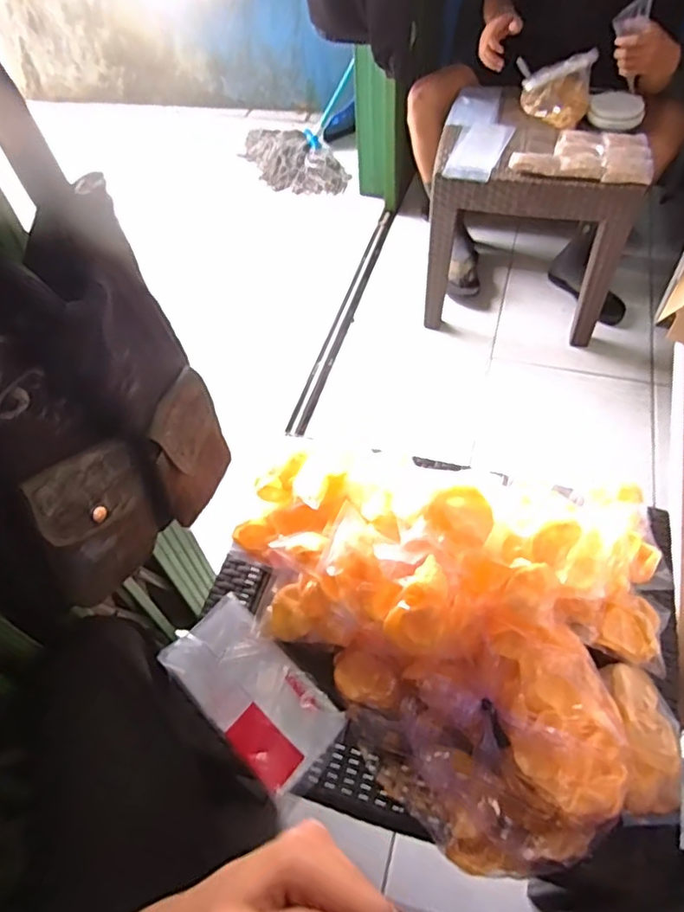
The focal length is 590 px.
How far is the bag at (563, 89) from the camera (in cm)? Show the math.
Endpoints: (573, 55), (572, 129)
Actual size ≈ 16.8 cm
Apparent size = √((573 − 572)² + (129 − 55)²) = 74 px
Distance from the camera = focal length × actual size / apparent size = 590 × 16.8 / 74 = 133.9 cm
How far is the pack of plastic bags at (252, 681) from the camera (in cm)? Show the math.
Endpoints: (194, 626), (314, 762)
Actual size ≈ 20.4 cm
Apparent size = √((314 − 194)² + (762 − 626)²) = 181 px
Distance from the camera = focal length × actual size / apparent size = 590 × 20.4 / 181 = 66.5 cm
